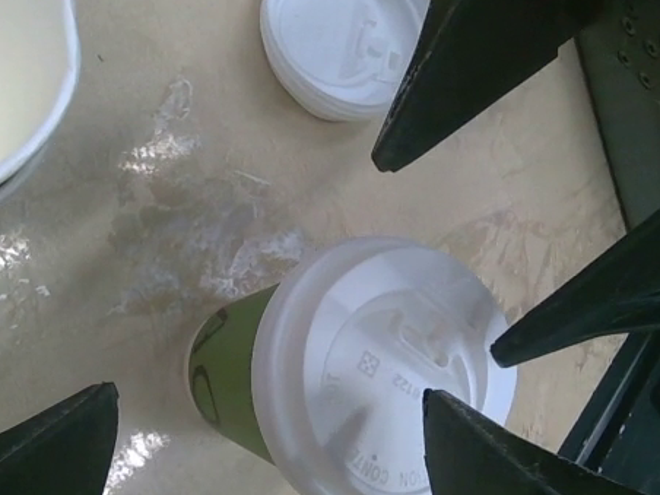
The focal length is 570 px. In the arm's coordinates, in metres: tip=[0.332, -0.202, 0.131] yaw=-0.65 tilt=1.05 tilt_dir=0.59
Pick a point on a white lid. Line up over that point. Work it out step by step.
White lid: pixel (381, 320)
Where the gripper would land: (240, 395)
Offset right in the image: about 0.038 m
Offset up in the image: about 0.021 m
Image right, in the arm's axes = (cos(yaw), sin(yaw)) = (cos(-0.65), sin(-0.65)) = (0.796, -0.605)
Image up, in the arm's axes = (-sin(yaw), cos(yaw)) = (0.605, 0.796)
Move = offset right * image right + offset up * image up = 0.038 * (0.796, -0.605) + 0.021 * (0.605, 0.796) = (0.043, -0.006) m
Goal = tip + move = (0.332, -0.202) + (0.043, -0.006) = (0.375, -0.208) m
Distance to move = sqrt(0.043^2 + (-0.006)^2) = 0.043 m
Lined up before the move (within 0.02 m)? 0.043 >= 0.02, so no
